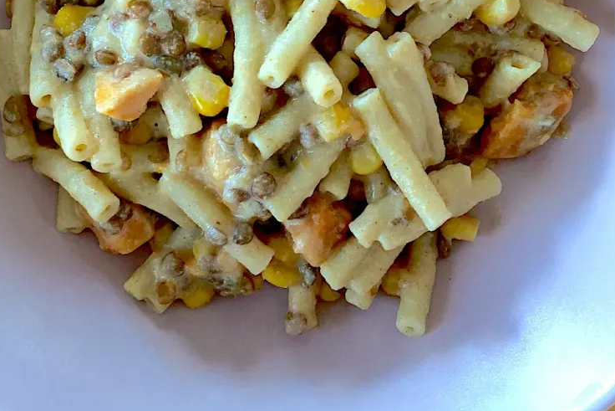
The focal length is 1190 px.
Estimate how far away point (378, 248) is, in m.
0.329
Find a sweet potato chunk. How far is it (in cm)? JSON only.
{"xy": [527, 118], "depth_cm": 32.3}
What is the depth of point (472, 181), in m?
0.327
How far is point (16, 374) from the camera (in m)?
0.309
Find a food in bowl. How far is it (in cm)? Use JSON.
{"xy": [289, 33], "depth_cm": 30.6}
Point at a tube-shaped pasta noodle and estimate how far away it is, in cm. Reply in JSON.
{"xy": [400, 158], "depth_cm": 30.9}
